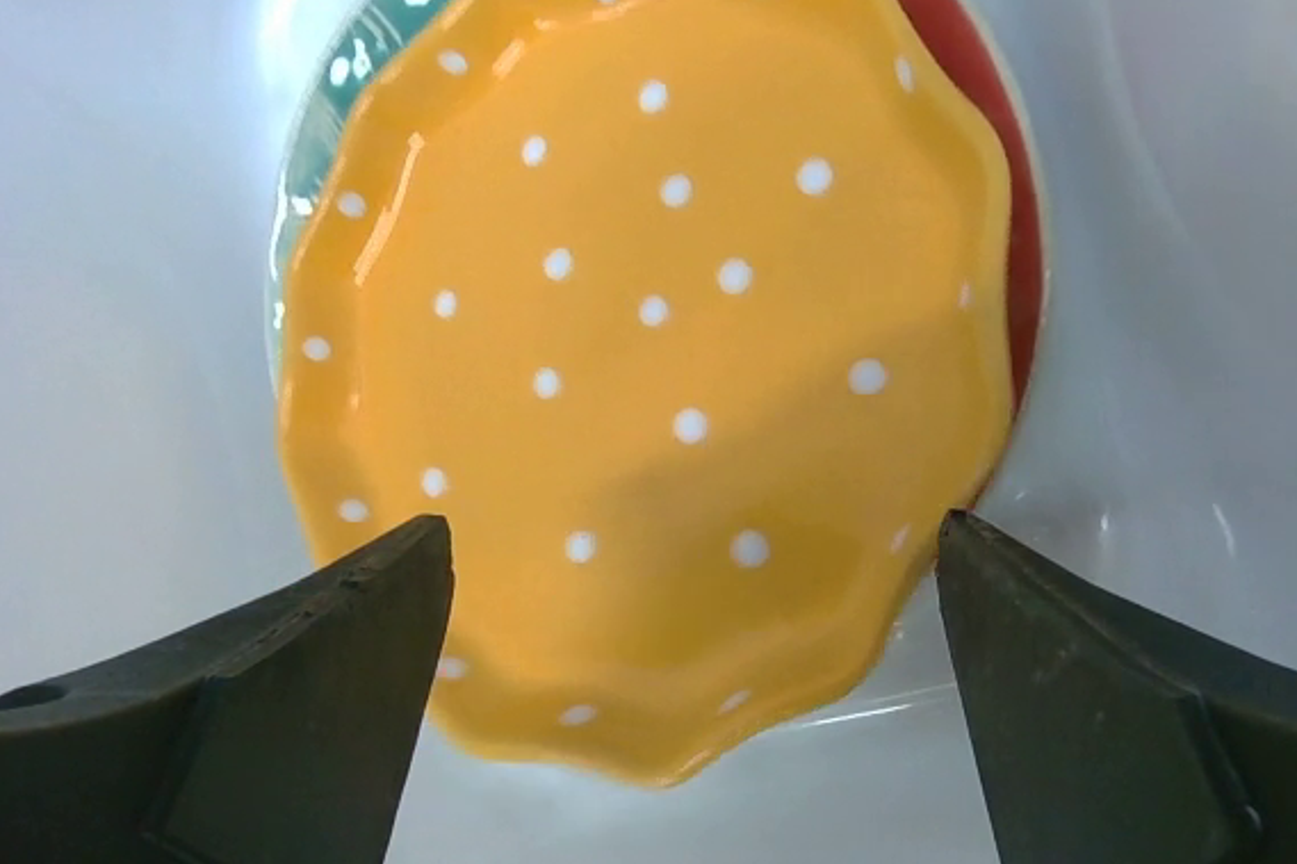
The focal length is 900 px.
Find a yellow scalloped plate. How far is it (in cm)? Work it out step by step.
Pixel: (648, 286)
Edges: (428, 28), (877, 652)
Size in pixels = sqrt((877 - 428)**2 + (652 - 28)**2) = 769 px
Actual size ~ 18.4 cm
Distance = focal length * actual size / size in pixels = 900 * 18.4 / 769 = 21.5 cm
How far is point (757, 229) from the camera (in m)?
0.201
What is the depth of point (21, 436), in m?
0.207
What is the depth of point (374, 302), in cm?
24.4
